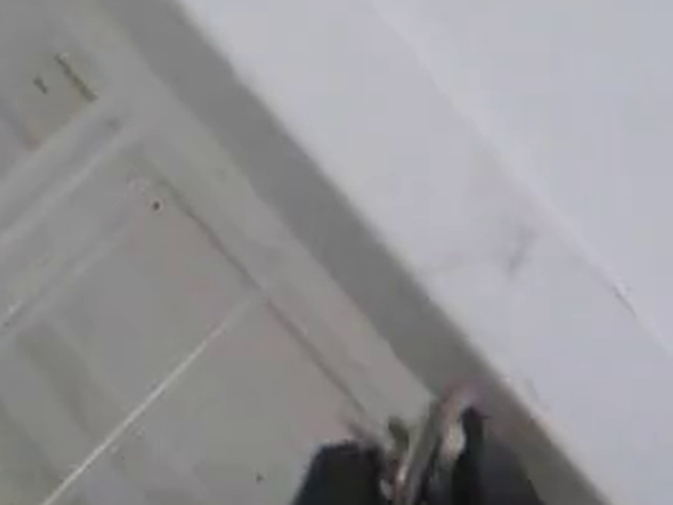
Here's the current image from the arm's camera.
Would you say the point at (542, 305) sits under 6 cm away from the camera? Answer yes or no.

No.

Would you say the point at (648, 402) sits under 20 cm away from the camera? Answer yes or no.

Yes.

Would you say the point at (633, 364) sits under 40 cm away from the camera? Answer yes or no.

Yes.

Would you say the point at (651, 36) sits under 40 cm away from the camera? Answer yes or no.

Yes.

Would you say the point at (422, 120) sits under 20 cm away from the camera? Answer yes or no.

Yes.

Would you say the point at (113, 359) sits under 20 cm away from the camera? Answer yes or no.

No.

What depth does the camera see the point at (610, 356) at?

14.2 cm.

Distance between the point at (422, 120) and the point at (610, 356) please

3.5 cm.

